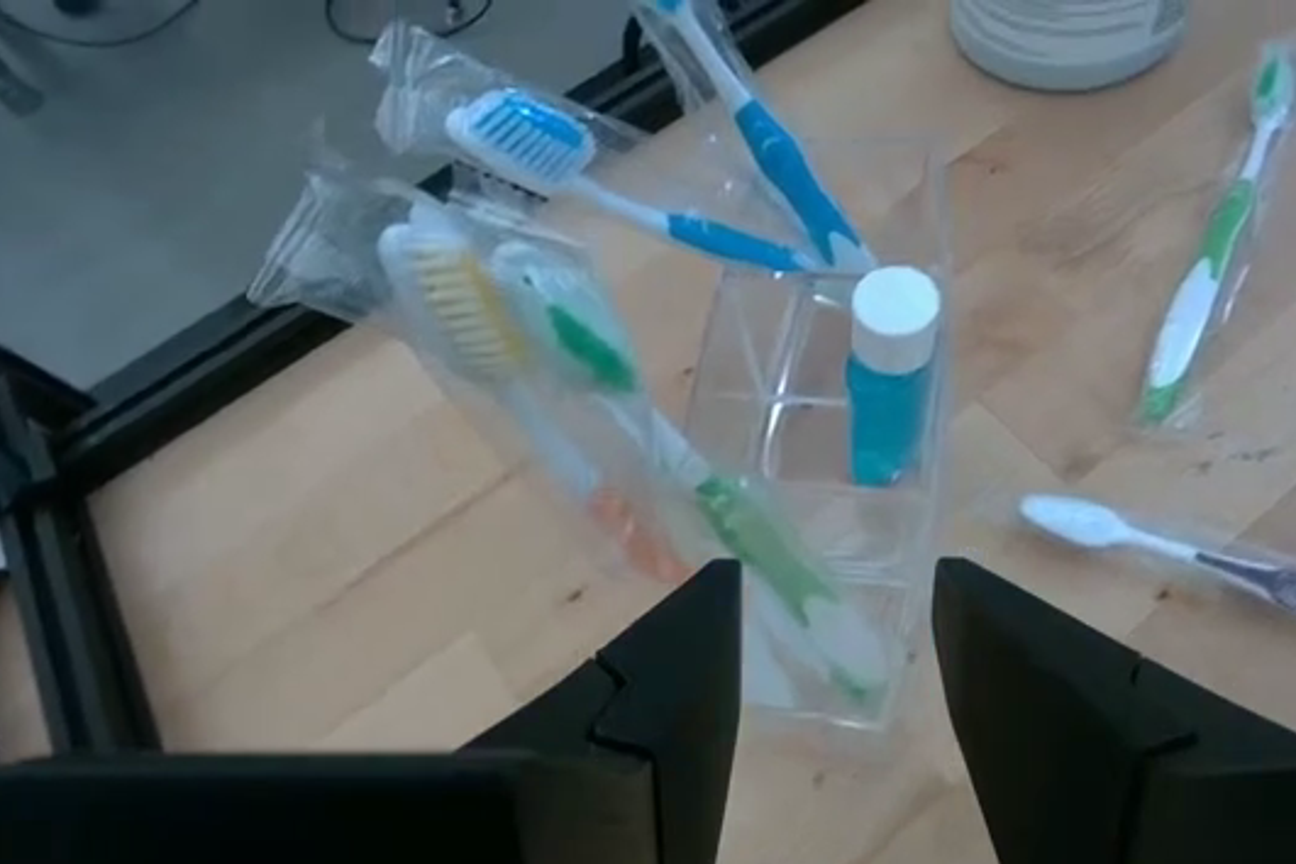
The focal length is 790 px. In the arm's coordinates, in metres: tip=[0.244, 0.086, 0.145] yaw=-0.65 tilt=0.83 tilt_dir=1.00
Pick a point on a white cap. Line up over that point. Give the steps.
White cap: at (892, 296)
Where the gripper would land: (838, 734)
Offset right in the picture ≈ 0.018 m
Offset up in the picture ≈ 0.095 m
Picture right, in the arm's axes = (cos(yaw), sin(yaw)) = (cos(-0.65), sin(-0.65)) = (0.796, -0.605)
Picture up, in the arm's axes = (-sin(yaw), cos(yaw)) = (0.605, 0.796)
Move = offset right × picture right + offset up × picture up = 0.018 × (0.796, -0.605) + 0.095 × (0.605, 0.796) = (0.072, 0.065) m
Target = tip + move = (0.244, 0.086) + (0.072, 0.065) = (0.316, 0.151) m
Length of the move = √(0.072² + 0.065²) = 0.097 m
Lined up before the move (within 0.02 m)? 0.097 ≥ 0.02, so no
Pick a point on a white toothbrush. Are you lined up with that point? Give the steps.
White toothbrush: at (523, 137)
Where the gripper would land: (838, 734)
Offset right in the picture ≈ -0.064 m
Offset up in the picture ≈ 0.107 m
Picture right, in the arm's axes = (cos(yaw), sin(yaw)) = (cos(-0.65), sin(-0.65)) = (0.796, -0.605)
Picture up, in the arm's axes = (-sin(yaw), cos(yaw)) = (0.605, 0.796)
Move = offset right × picture right + offset up × picture up = -0.064 × (0.796, -0.605) + 0.107 × (0.605, 0.796) = (0.014, 0.124) m
Target = tip + move = (0.244, 0.086) + (0.014, 0.124) = (0.258, 0.210) m
Length of the move = √(0.014² + 0.124²) = 0.125 m
Lined up (within 0.02 m)? 0.125 ≥ 0.02, so no
